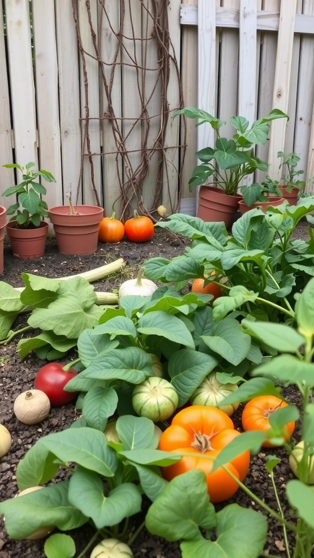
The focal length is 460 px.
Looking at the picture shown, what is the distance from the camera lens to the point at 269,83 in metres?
4.05

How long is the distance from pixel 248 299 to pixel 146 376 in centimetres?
39

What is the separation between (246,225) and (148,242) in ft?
6.06

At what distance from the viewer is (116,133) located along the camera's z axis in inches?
142

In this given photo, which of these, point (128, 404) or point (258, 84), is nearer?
point (128, 404)

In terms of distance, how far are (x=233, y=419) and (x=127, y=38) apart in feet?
10.1

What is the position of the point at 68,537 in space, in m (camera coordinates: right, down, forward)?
(-0.20, 0.59, 1.04)

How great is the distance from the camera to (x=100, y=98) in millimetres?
3506

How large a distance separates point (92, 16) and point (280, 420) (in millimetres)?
3431

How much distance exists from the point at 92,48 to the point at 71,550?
3317mm

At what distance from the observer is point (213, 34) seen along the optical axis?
3.60 m

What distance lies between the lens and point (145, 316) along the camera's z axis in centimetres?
147

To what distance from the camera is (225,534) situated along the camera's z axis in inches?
38.5

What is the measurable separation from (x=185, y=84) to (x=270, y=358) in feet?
9.40

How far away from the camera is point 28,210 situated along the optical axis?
2.94 m

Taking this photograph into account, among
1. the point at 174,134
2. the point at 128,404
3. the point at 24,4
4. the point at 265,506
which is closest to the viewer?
the point at 265,506

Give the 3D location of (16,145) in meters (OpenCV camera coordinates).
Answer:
(-1.00, -0.95, 3.25)

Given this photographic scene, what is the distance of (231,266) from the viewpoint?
1.51 metres

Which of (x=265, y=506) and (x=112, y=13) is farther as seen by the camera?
(x=112, y=13)

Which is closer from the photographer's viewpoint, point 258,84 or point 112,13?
point 112,13

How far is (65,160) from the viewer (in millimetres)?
3467

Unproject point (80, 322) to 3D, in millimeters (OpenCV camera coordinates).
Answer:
(-308, 176, 1845)

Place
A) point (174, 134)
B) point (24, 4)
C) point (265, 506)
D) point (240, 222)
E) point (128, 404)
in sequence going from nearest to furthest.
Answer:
1. point (265, 506)
2. point (128, 404)
3. point (240, 222)
4. point (24, 4)
5. point (174, 134)
